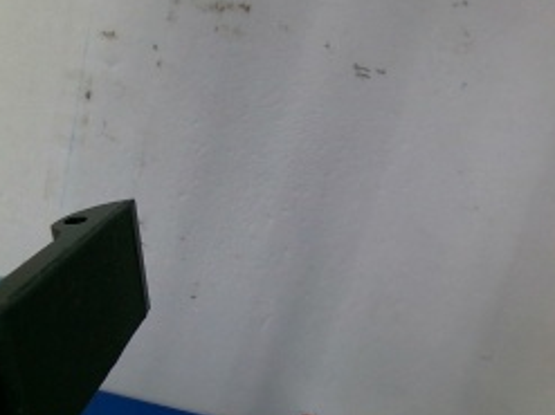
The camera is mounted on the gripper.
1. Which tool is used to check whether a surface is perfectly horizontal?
a spirit level
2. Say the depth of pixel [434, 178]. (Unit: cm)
24.3
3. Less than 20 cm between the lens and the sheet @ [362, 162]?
no
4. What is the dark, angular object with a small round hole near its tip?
a gripper finger
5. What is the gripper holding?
nothing
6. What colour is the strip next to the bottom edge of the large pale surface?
blue
